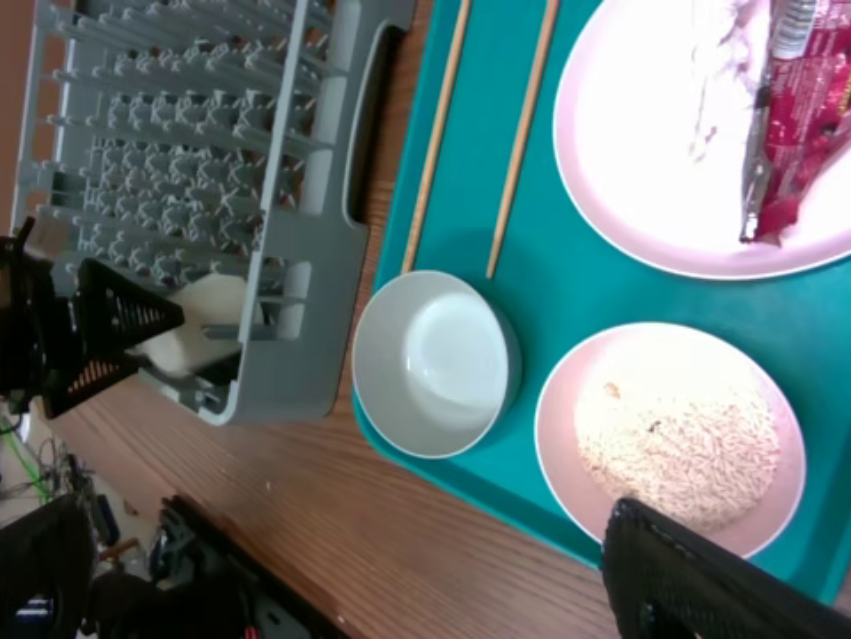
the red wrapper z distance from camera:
0.26 meters
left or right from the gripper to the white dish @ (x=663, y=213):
right
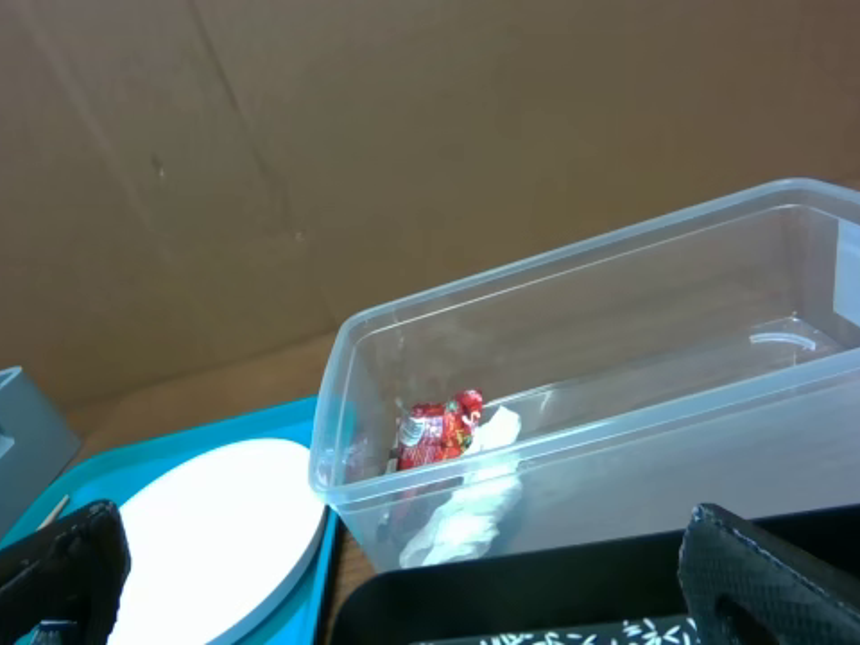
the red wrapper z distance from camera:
0.39 meters
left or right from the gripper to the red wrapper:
right
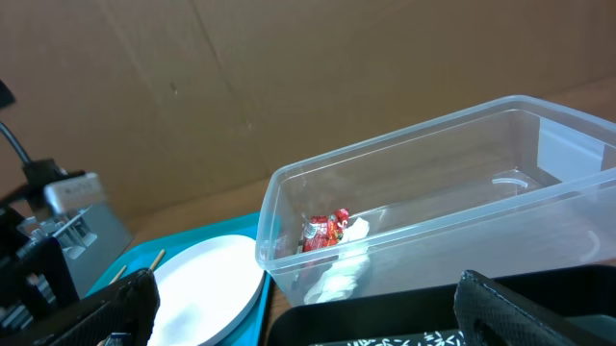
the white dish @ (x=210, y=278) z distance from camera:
0.42 meters
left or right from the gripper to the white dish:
left
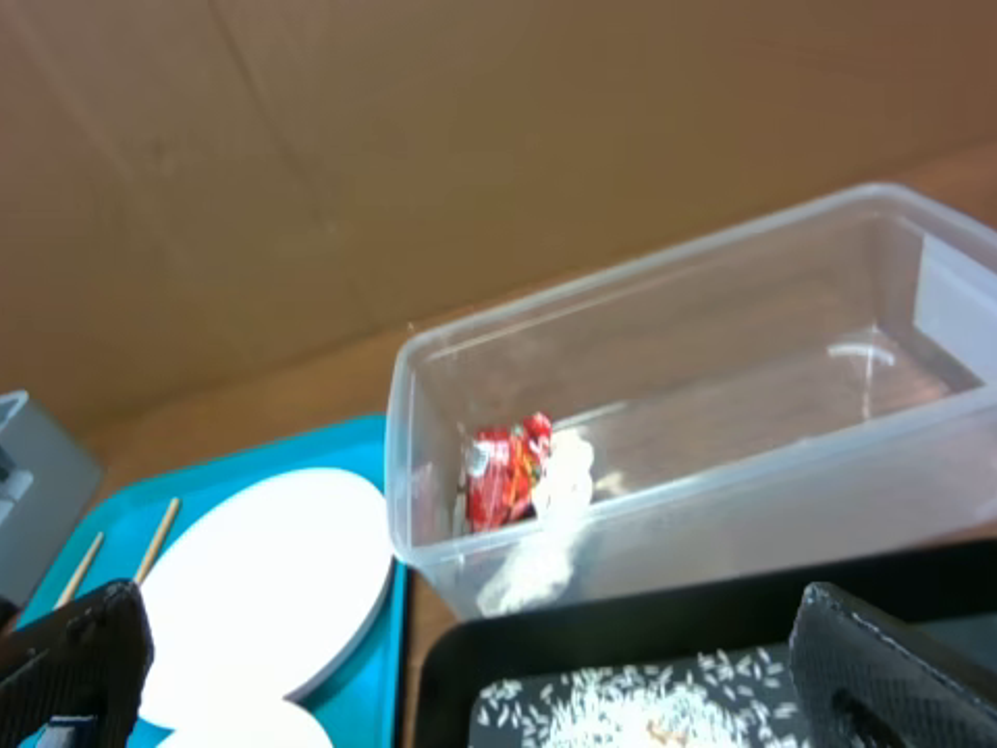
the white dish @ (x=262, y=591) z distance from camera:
0.44 meters
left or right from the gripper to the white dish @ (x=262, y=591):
left
